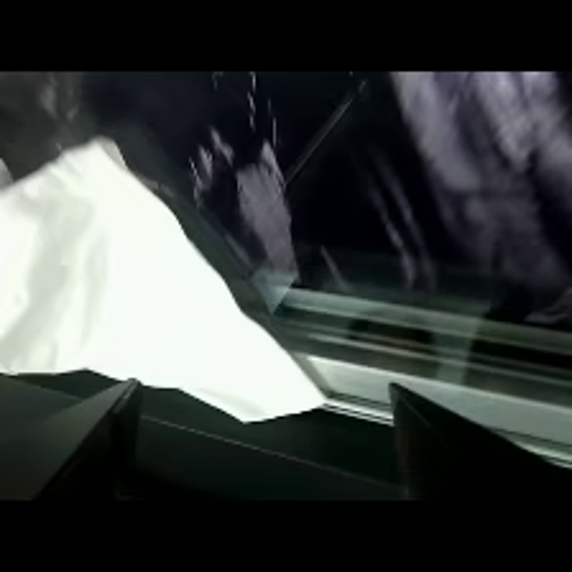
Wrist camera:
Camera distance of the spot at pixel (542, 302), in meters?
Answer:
0.26 meters
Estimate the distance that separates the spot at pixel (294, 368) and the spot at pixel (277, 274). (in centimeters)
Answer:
6 centimeters
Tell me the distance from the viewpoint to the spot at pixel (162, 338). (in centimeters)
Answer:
36 centimeters
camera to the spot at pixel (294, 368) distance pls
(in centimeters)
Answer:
34 centimeters
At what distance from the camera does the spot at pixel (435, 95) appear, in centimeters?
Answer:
24 centimeters
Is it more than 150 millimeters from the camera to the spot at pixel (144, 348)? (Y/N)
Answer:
Y
